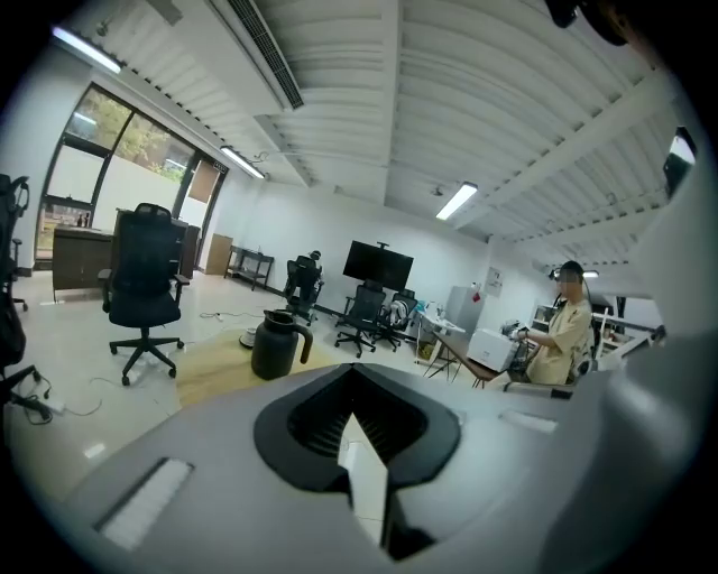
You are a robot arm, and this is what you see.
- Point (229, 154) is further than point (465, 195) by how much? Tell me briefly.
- Roughly 0.9 feet.
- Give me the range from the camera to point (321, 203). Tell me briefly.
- 12.2 feet from the camera.
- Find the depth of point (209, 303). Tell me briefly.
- 6.9 feet from the camera.
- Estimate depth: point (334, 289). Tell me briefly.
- Roughly 12.2 feet.
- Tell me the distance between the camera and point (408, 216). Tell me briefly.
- 11.6 feet.
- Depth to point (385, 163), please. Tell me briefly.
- 6.9 feet or so.
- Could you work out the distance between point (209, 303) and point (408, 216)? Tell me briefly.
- 13.5 feet
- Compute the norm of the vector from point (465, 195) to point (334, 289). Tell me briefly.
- Just about 9.7 feet.
